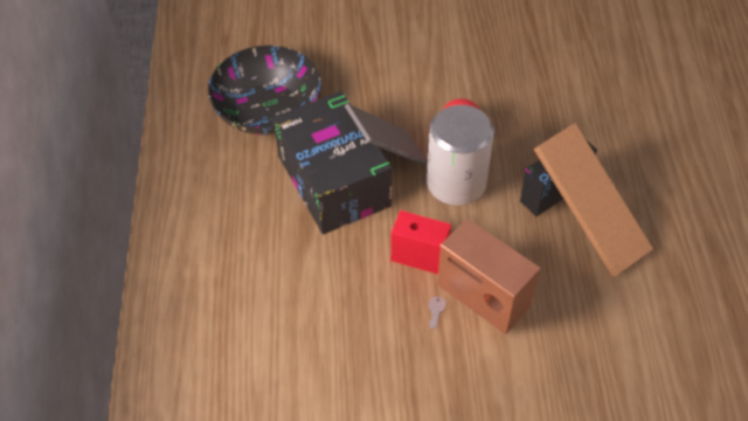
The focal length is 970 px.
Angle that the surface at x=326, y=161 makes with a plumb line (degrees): 90
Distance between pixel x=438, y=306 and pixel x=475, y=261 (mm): 90
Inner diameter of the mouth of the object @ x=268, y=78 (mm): 143
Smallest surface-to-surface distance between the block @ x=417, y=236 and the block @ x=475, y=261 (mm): 6
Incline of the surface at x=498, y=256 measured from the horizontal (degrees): 0
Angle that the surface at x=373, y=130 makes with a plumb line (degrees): 42
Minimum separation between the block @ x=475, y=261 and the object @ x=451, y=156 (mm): 76
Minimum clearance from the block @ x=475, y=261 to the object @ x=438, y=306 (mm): 11
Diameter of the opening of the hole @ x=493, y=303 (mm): 28
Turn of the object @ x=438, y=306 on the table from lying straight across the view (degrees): 76
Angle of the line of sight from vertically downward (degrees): 36
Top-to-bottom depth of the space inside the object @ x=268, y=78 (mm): 42
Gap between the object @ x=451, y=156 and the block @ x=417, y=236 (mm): 65
